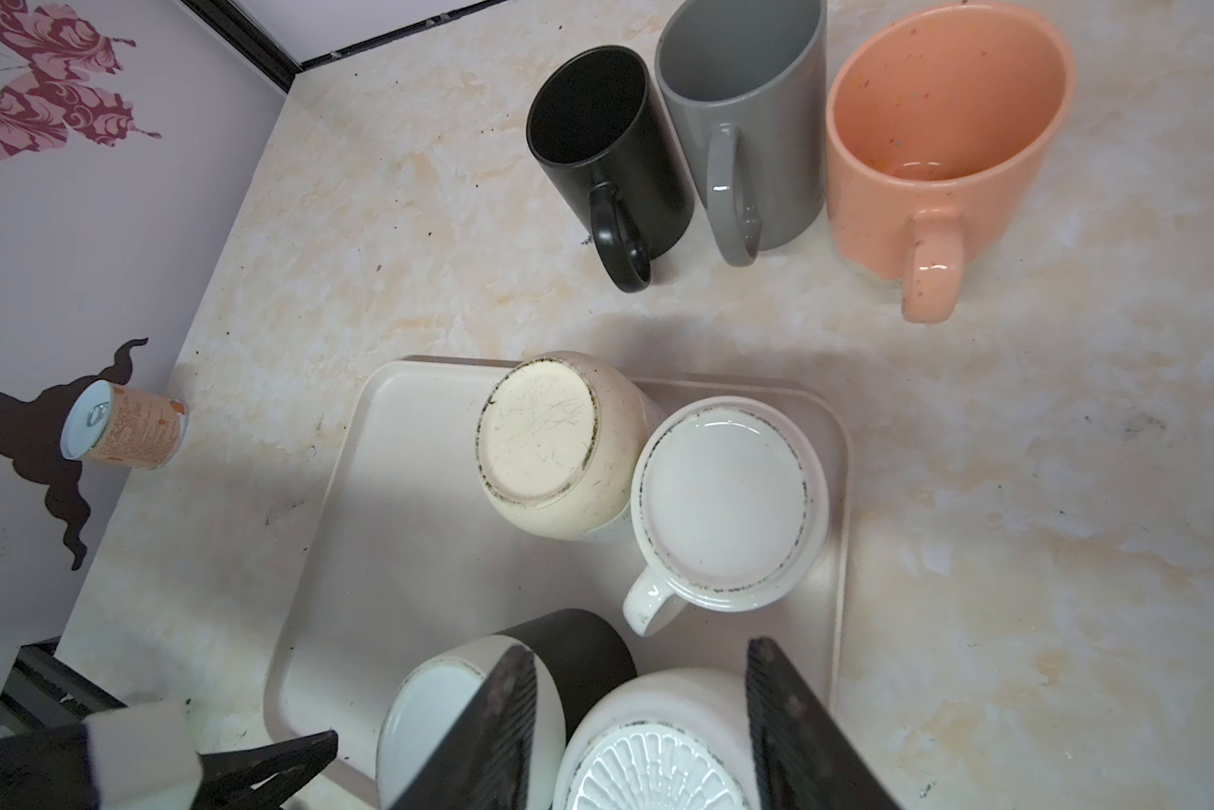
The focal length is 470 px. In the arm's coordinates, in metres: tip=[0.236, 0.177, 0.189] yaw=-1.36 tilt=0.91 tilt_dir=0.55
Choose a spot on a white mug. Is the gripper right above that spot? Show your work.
White mug: at (728, 501)
Where the gripper would land: (763, 623)
Error right in the picture ≈ 0.003 m
Error up in the picture ≈ 0.046 m
Picture right, in the arm's axes = (cos(yaw), sin(yaw)) = (cos(-1.36), sin(-1.36)) = (0.209, -0.978)
Picture up, in the arm's axes = (-sin(yaw), cos(yaw)) = (0.978, 0.209)
Move = error right × picture right + error up × picture up = 0.003 × (0.209, -0.978) + 0.046 × (0.978, 0.209) = (0.046, 0.007) m
Goal = tip + move = (0.236, 0.177) + (0.046, 0.007) = (0.282, 0.184) m
Distance to move = √(0.046² + 0.007²) = 0.047 m
Lined up (within 0.02 m)? 0.047 ≥ 0.02, so no
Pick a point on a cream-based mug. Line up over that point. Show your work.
Cream-based mug: at (540, 435)
Where the gripper would land: (763, 623)
Error right in the picture ≈ -0.080 m
Error up in the picture ≈ 0.079 m
Picture right, in the arm's axes = (cos(yaw), sin(yaw)) = (cos(-1.36), sin(-1.36)) = (0.209, -0.978)
Picture up, in the arm's axes = (-sin(yaw), cos(yaw)) = (0.978, 0.209)
Move = error right × picture right + error up × picture up = -0.080 × (0.209, -0.978) + 0.079 × (0.978, 0.209) = (0.061, 0.095) m
Goal = tip + move = (0.236, 0.177) + (0.061, 0.095) = (0.297, 0.272) m
Distance to move = √(0.061² + 0.095²) = 0.113 m
Already lined up (within 0.02 m)? 0.113 ≥ 0.02, so no
